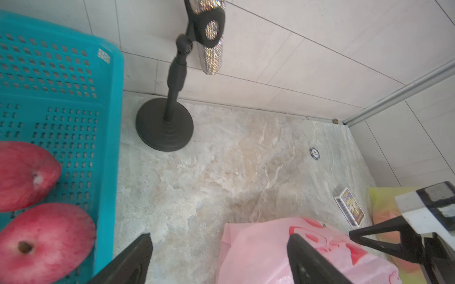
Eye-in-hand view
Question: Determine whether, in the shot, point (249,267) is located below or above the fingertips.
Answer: Point (249,267) appears below the fingertips in the shot.

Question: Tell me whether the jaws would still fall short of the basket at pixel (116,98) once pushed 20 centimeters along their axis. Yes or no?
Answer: no

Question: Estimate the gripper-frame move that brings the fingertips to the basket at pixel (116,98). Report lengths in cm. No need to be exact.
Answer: It's 13 centimeters to the left, 5 centimeters up and 14 centimeters forward.

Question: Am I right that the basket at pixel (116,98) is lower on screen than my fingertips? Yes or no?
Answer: No.

